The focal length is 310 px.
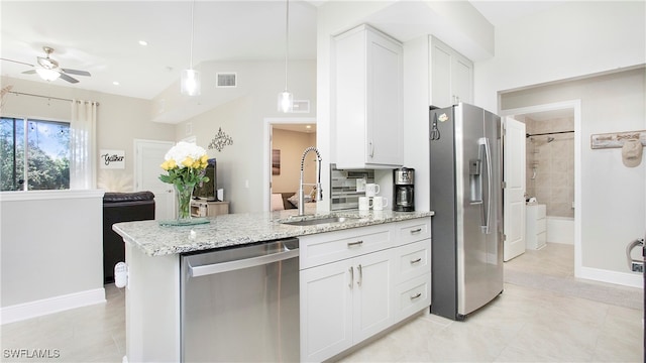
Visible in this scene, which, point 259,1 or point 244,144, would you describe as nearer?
point 259,1

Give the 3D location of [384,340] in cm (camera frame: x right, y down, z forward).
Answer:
(44, 115, 225)

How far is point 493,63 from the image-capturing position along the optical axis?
347 centimetres

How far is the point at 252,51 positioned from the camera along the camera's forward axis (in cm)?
447

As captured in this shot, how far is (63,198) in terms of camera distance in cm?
283

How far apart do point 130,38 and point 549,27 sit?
494 centimetres

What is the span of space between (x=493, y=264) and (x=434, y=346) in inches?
44.2

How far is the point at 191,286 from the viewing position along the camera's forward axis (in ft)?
4.39

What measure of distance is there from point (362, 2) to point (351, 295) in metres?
2.26

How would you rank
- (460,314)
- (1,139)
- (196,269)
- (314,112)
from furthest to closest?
(1,139)
(314,112)
(460,314)
(196,269)

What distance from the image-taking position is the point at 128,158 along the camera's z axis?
6984 millimetres

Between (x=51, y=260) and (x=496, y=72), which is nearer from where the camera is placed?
(x=51, y=260)

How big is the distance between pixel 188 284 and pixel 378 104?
2.03 meters

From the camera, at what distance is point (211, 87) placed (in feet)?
16.5

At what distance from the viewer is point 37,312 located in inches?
106

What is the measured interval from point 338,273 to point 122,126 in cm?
700

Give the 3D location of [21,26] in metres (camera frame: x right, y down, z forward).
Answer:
(-3.69, -1.90, 3.82)

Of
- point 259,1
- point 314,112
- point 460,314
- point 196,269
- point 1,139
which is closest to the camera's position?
point 196,269

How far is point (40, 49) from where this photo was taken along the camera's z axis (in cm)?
448

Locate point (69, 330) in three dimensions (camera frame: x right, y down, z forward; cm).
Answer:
(-197, 115, 241)

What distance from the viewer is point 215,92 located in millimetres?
5160

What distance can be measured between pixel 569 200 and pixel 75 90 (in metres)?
10.0

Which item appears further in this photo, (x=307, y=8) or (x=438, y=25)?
(x=307, y=8)
